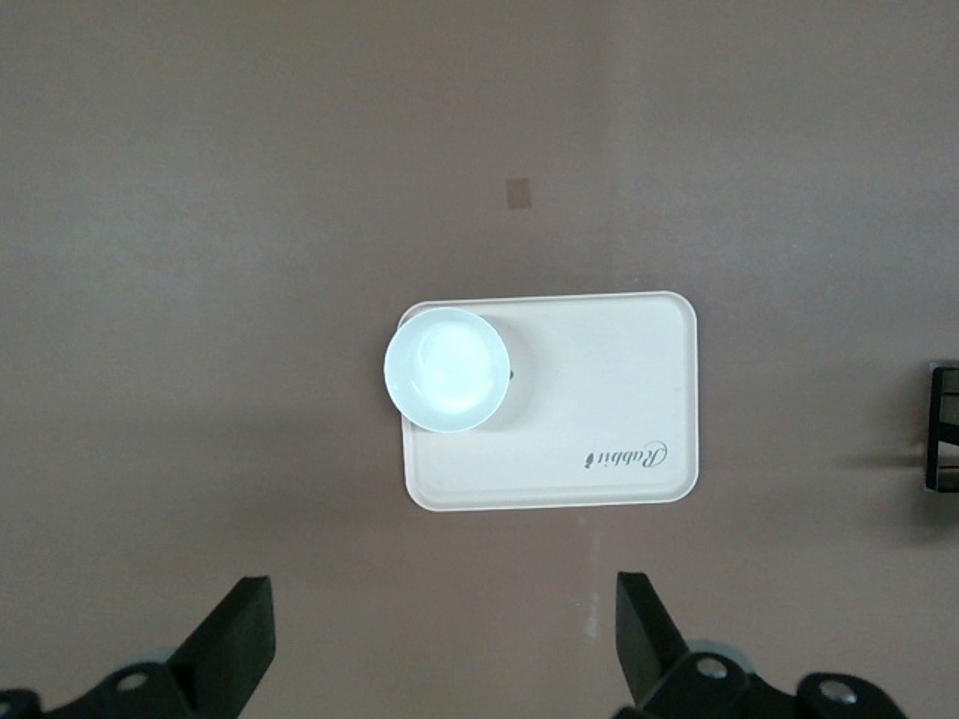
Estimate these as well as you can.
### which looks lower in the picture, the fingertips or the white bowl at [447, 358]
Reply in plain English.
In the picture, the fingertips appear lower than the white bowl at [447, 358].

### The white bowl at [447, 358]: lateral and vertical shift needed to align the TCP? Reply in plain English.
2.7 centimetres to the left and 3.3 centimetres up in the gripper's frame.

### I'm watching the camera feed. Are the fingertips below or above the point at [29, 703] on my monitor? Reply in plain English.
In the picture, the fingertips are above the point at [29, 703].

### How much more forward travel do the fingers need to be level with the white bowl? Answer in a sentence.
That'd be 42.3 centimetres.

